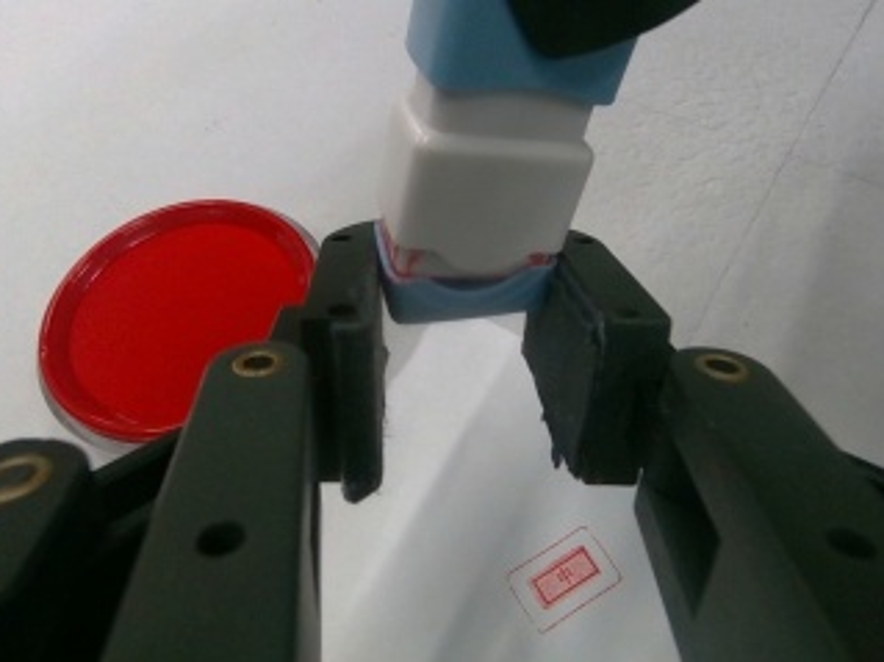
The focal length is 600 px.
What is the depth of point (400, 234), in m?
0.088
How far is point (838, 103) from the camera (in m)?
0.203
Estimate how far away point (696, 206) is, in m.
0.184
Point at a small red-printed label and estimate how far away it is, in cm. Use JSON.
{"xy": [563, 574], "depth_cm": 13.1}
